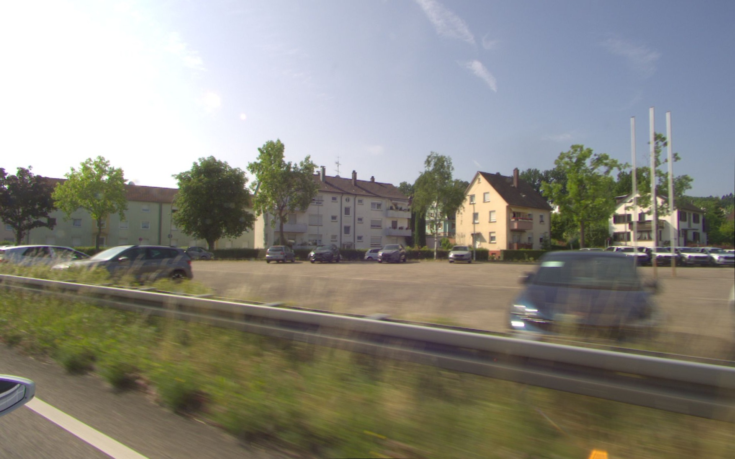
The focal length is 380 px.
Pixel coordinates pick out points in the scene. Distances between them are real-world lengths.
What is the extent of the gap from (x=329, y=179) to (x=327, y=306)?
48.8 meters

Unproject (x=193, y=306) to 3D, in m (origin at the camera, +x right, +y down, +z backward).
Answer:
(-1.88, 0.73, -4.05)

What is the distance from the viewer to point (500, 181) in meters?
54.0

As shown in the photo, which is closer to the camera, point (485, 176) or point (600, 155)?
point (600, 155)

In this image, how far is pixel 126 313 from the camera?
17.6ft

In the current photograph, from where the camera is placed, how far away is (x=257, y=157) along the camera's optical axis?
1562 inches

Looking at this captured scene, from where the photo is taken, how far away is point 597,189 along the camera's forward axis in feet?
120

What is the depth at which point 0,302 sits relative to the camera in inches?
272

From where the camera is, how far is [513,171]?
181 feet

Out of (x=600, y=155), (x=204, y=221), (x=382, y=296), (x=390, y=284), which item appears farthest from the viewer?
(x=204, y=221)

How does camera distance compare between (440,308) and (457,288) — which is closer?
(440,308)

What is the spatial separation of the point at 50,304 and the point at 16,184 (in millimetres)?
44483

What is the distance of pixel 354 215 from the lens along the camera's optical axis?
55630mm

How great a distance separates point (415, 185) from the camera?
36.1 meters

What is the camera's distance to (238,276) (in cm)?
1849

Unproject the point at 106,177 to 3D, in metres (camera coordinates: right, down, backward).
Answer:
(-27.24, -5.93, -39.16)

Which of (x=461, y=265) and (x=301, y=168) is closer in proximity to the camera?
(x=461, y=265)

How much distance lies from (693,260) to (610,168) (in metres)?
10.3

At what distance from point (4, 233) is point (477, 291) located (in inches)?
3439

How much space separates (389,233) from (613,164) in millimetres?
30163

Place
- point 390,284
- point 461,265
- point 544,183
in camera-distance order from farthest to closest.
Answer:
point 544,183
point 461,265
point 390,284

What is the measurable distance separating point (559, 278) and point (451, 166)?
31596 millimetres

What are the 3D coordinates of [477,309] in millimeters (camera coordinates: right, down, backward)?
(2834, 1823, -9765)
